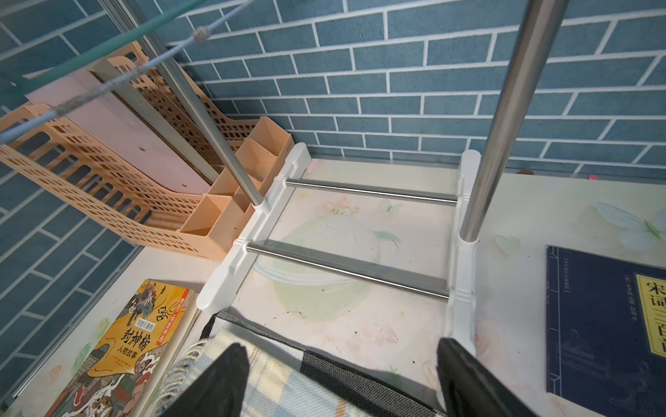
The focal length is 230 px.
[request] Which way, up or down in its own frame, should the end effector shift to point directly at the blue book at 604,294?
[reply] You'd move down.
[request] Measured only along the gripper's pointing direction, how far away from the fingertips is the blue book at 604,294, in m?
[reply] Around 0.166 m to go.
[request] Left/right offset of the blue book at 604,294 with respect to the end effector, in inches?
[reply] 13.5 in right, roughly.
